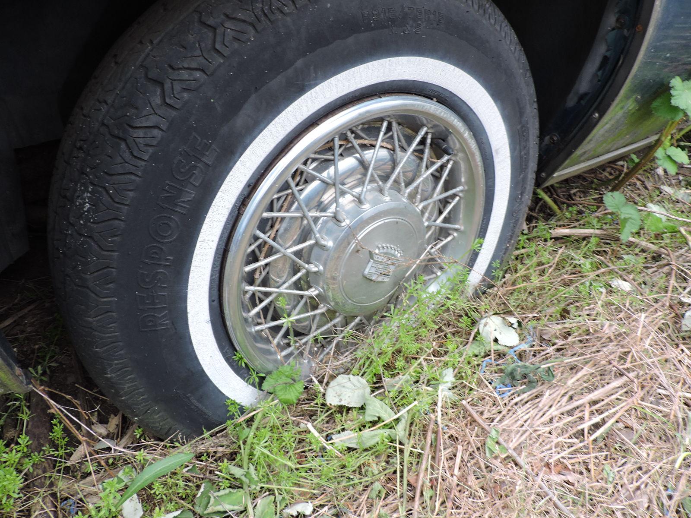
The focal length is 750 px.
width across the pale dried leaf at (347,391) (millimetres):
38
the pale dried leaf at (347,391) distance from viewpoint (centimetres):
89.6
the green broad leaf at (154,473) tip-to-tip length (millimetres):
97
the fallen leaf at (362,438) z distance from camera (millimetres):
852
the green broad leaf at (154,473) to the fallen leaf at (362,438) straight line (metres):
0.230
